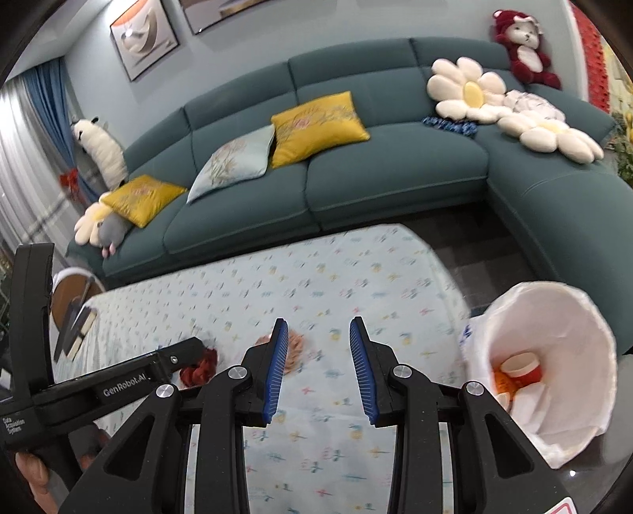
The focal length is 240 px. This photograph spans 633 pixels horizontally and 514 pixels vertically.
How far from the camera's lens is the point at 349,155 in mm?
831

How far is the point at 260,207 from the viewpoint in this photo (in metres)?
0.859

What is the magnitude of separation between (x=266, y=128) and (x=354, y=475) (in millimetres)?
1324

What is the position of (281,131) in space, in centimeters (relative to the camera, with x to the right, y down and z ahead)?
(-17.4, -63.0, 102.4)

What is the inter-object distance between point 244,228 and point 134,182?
38.73 inches

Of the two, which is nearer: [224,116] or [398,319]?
[398,319]

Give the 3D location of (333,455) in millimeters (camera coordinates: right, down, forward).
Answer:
(17, 212, 215)

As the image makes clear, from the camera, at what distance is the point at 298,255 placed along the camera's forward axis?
0.473 meters

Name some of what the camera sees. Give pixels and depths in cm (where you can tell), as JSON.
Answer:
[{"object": "red paper cup", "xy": [520, 366]}, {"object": "teal corner sofa", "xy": [356, 166], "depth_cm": 78.5}, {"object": "white-lined trash bin", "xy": [554, 356]}, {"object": "small round side table", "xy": [71, 293]}]

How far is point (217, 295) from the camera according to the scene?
467 mm

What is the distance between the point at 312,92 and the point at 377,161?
0.680m

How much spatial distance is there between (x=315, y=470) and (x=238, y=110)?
155.3 cm

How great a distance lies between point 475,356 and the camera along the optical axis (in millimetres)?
209

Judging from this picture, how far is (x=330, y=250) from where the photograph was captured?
0.455 meters

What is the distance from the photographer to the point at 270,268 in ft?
1.550

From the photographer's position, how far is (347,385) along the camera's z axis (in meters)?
0.275

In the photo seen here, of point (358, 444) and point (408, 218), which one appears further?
point (408, 218)

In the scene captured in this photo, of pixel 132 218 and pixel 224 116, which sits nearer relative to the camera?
pixel 132 218
